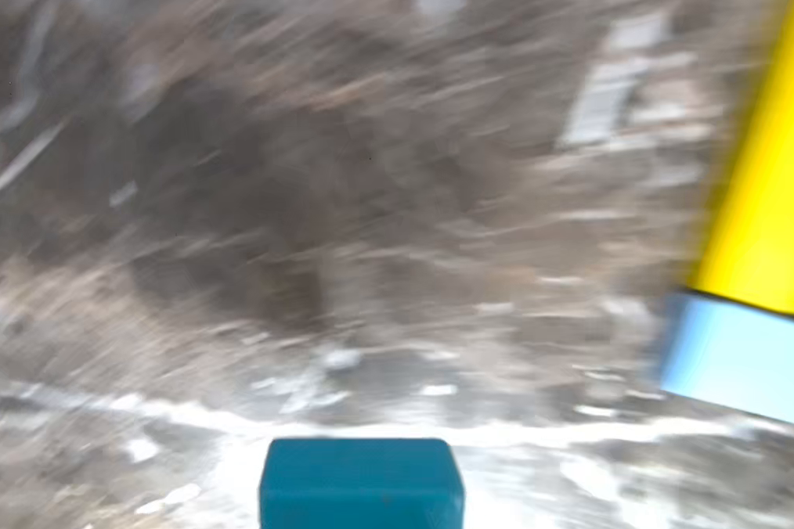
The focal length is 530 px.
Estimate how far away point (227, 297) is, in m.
0.17
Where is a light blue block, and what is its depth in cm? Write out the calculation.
Position in the image: (748, 361)
Edges: (766, 416), (792, 320)
Span in the image = √((792 - 766)² + (416 - 320)²) = 99 px
Real span ≈ 2.8 cm
Distance = focal length × real span / span in the image = 530 × 2.8 / 99 = 15.0 cm
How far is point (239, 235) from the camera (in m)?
0.16
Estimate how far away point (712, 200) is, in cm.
16.3
